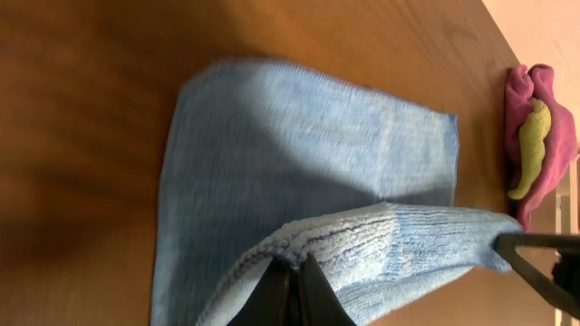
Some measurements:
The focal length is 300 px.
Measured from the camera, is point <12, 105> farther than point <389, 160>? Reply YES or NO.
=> NO
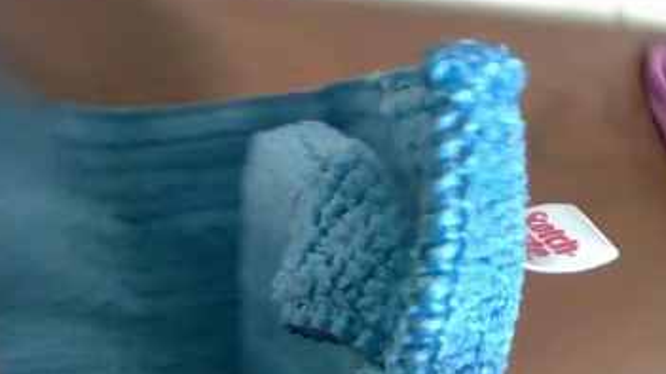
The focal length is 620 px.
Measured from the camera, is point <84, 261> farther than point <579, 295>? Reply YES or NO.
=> NO
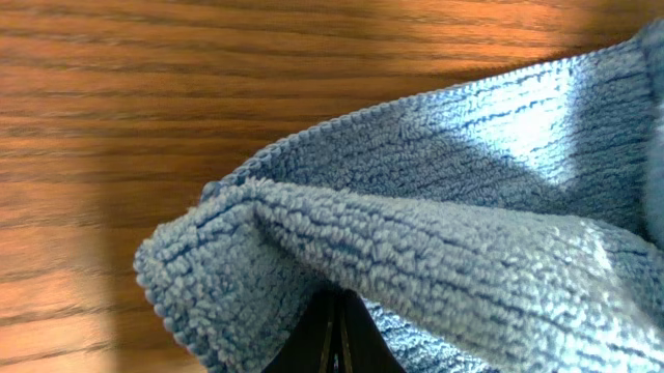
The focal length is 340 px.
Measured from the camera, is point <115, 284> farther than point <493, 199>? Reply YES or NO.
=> NO
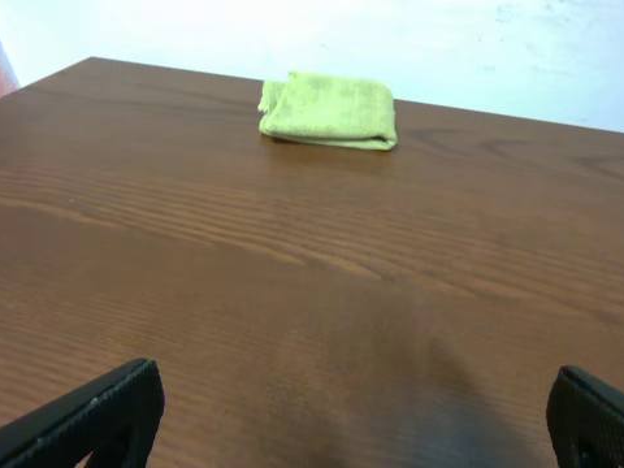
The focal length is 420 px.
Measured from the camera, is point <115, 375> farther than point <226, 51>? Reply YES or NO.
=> NO
